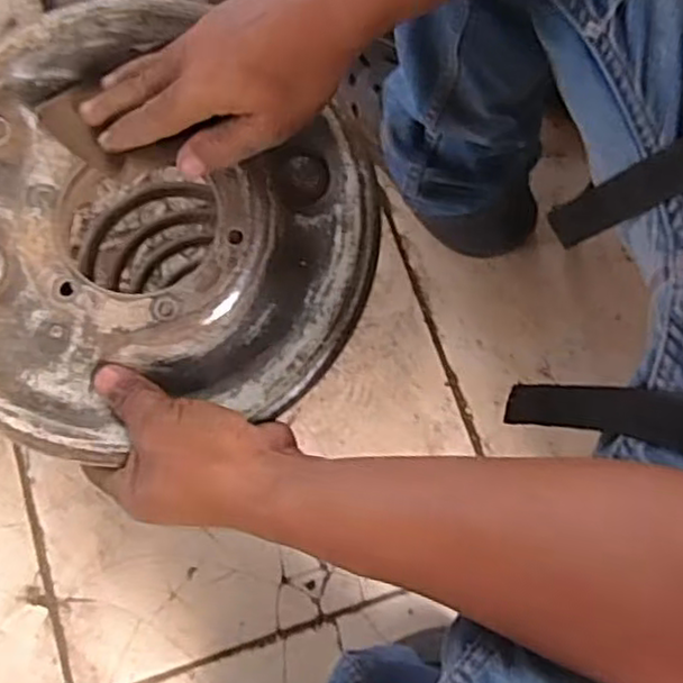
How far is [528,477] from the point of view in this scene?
33.1 cm

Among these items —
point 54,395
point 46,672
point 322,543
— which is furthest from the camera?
point 46,672

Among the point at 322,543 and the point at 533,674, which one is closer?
the point at 533,674

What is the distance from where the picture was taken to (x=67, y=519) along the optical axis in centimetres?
71.4

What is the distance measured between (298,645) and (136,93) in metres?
0.489

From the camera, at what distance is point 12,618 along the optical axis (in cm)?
69.5

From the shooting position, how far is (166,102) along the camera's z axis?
39.7cm

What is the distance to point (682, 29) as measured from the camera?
373 mm

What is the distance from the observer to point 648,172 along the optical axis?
0.394 meters

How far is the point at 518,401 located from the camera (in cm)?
46.1

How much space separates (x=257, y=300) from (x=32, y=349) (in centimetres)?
12.8

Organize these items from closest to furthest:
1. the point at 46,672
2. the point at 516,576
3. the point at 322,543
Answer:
the point at 516,576 < the point at 322,543 < the point at 46,672

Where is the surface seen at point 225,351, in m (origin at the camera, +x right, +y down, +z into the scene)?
(-0.068, 0.004, 0.448)

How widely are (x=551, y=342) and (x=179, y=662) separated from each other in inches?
17.32

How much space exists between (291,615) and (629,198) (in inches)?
18.54

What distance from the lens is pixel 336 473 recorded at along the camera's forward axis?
0.374m

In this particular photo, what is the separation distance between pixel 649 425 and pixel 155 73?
0.314 m

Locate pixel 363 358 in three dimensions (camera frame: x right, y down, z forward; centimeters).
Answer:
(2.1, 1.5, 72.9)

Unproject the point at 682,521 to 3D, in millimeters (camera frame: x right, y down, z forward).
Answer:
(127, 66, 292)

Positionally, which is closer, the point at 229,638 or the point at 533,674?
the point at 533,674

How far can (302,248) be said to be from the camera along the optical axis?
45.2 centimetres

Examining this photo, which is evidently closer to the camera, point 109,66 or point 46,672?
point 109,66

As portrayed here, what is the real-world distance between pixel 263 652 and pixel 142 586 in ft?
0.399
